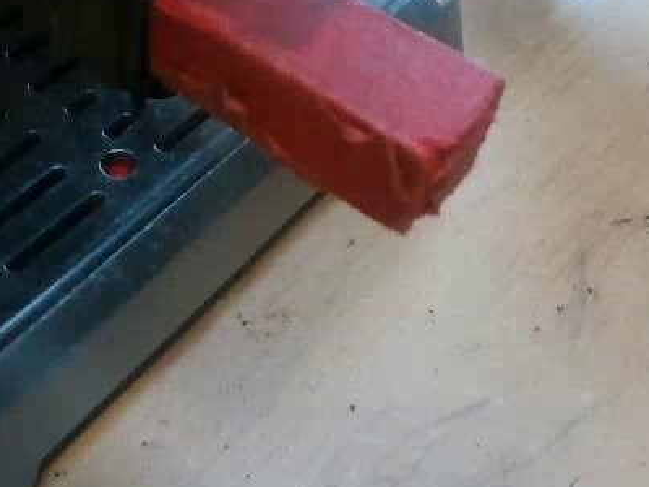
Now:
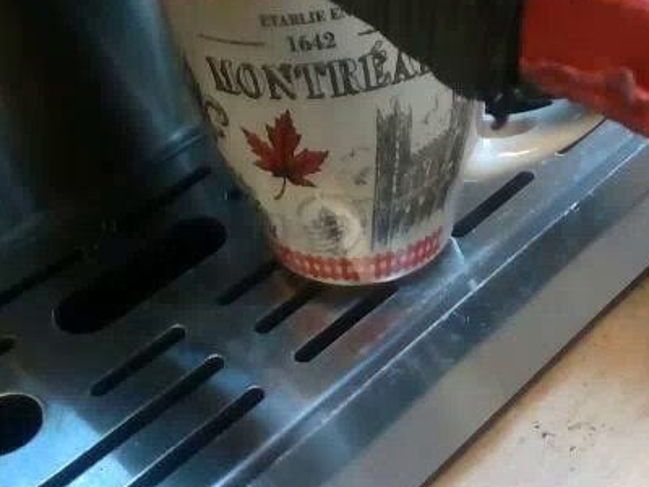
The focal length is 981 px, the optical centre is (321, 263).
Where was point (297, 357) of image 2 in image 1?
[9, 267]
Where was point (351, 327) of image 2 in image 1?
[61, 236]
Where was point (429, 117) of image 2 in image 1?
hidden
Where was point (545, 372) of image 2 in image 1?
[249, 267]
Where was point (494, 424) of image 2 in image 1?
[201, 315]
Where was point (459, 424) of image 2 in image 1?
[165, 320]
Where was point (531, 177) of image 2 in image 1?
hidden
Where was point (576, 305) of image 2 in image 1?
[273, 210]
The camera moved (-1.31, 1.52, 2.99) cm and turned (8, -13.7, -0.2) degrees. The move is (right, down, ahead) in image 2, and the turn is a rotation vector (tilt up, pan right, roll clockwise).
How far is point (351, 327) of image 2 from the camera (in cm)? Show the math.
In image 1: (61, 236)
Lens distortion: small
Without the rotation = (61, 236) rotated by (-8, 13.7, 0.2) degrees = (301, 372)
Disparity in x = 301 - 351 = -50 px
Pixels from centre = 301 - 321 = -20 px
Depth = (focal length * move right - pixels from centre * move ahead) / disparity = (981 * (-1.31) - (-20) * 2.99) / (-50) = (-1285.11 - (-59.8)) / (-50) = -1225.31 / (-50) = 24.5 cm
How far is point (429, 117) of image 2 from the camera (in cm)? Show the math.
In image 1: hidden, so can't triangulate
Depth by eye ~ 20.7 cm
